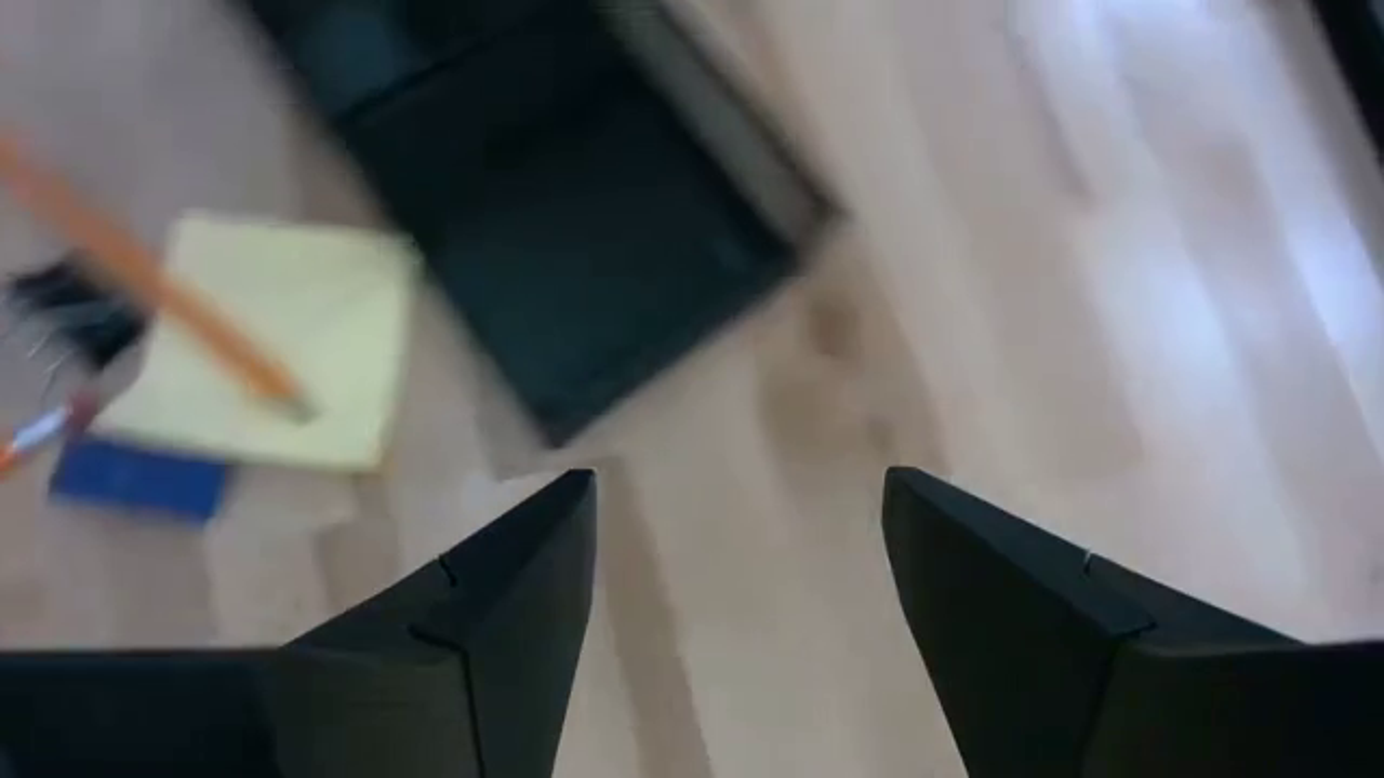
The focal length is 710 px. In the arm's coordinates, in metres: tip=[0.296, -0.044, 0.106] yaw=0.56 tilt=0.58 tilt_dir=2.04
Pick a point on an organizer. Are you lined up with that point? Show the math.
Organizer: at (576, 217)
Going straight down, the gripper lands at: (699, 522)
Error right in the image ≈ -0.042 m
Error up in the image ≈ 0.102 m
Image right, in the arm's axes = (cos(yaw), sin(yaw)) = (cos(0.56), sin(0.56)) = (0.847, 0.531)
Image up, in the arm's axes = (-sin(yaw), cos(yaw)) = (-0.531, 0.847)
Move = error right × image right + error up × image up = -0.042 × (0.847, 0.531) + 0.102 × (-0.531, 0.847) = (-0.090, 0.064) m
Target = tip + move = (0.296, -0.044) + (-0.090, 0.064) = (0.206, 0.020) m
Distance to move = √((-0.090)² + 0.064²) = 0.110 m
Lined up (within 0.02 m)? 0.110 ≥ 0.02, so no
